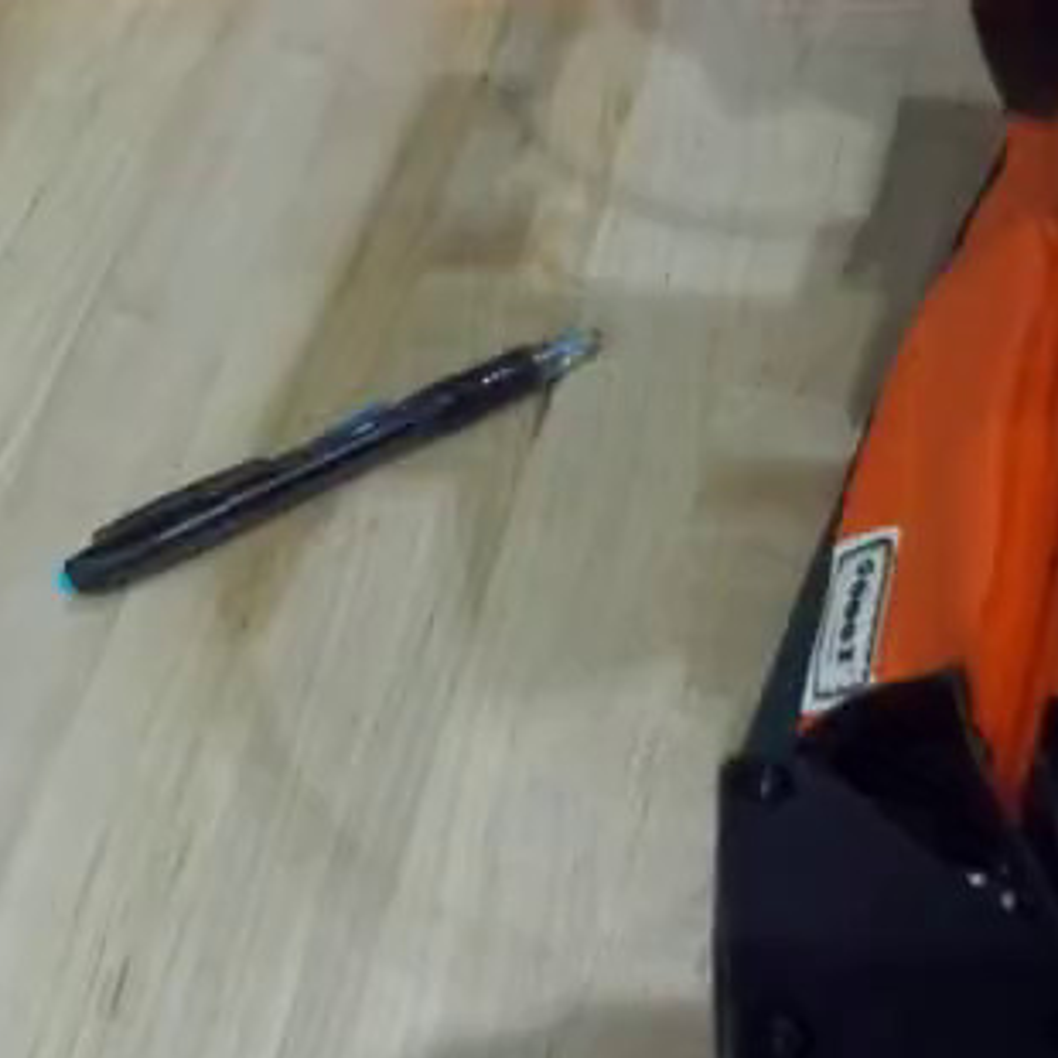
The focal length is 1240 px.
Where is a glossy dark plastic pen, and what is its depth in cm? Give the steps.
Location: (240, 496)
Endpoints: (58, 578), (599, 342)
Span in the image = sqrt((599 - 58)^2 + (578 - 342)^2) = 590 px
Real span ≈ 14.7 cm
Depth = focal length * real span / span in the image = 1240 * 14.7 / 590 = 30.9 cm
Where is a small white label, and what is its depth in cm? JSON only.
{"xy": [861, 568], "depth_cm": 23.7}
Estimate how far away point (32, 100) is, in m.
0.39
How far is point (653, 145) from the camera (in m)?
0.36
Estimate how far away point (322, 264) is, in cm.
34.9
